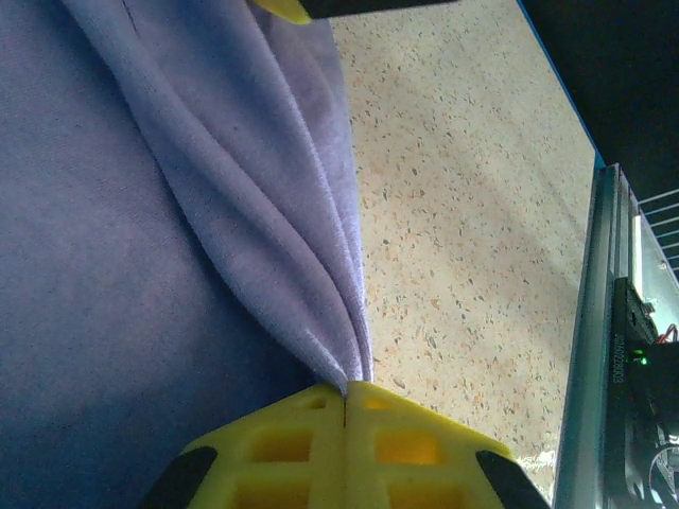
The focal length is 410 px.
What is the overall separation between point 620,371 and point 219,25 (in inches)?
12.42

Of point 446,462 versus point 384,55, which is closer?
point 446,462

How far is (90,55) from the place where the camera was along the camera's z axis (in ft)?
0.328

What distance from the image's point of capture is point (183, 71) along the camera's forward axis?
4.34 inches

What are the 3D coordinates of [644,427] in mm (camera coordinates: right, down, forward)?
(198, 113, 265)

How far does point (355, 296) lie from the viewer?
11.4 cm

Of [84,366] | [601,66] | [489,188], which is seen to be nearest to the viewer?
[84,366]

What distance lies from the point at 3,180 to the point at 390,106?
15.1cm

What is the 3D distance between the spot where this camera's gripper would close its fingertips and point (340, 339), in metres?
0.018

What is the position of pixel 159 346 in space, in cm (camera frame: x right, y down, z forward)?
(-4.1, 2.1, 9.3)

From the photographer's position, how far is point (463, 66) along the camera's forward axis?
264 millimetres

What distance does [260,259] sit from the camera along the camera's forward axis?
106 mm

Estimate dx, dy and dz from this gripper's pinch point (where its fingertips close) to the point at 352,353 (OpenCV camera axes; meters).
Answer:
(0.002, -0.009, 0.012)

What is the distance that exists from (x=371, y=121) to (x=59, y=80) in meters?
0.114

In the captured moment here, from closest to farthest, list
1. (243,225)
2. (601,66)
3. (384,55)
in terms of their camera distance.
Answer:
(243,225) → (384,55) → (601,66)

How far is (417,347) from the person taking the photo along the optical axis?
153 millimetres

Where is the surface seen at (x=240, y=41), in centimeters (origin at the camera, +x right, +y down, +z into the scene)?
(-2.8, -5.9, 11.4)

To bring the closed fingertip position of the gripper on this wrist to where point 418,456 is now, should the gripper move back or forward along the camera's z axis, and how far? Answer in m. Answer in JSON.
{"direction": "back", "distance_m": 0.021}

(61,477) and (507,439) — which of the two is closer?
(61,477)

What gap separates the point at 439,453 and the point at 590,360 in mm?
264

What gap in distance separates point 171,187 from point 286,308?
42 mm

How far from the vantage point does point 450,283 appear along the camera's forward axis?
0.592ft

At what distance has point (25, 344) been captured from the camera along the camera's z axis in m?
0.077

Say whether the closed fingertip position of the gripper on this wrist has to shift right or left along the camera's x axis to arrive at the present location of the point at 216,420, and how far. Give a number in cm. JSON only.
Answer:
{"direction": "left", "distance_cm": 3.0}

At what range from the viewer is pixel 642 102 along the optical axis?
1.497 ft

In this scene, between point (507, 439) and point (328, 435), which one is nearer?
point (328, 435)

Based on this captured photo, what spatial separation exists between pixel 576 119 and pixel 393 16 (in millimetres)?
312
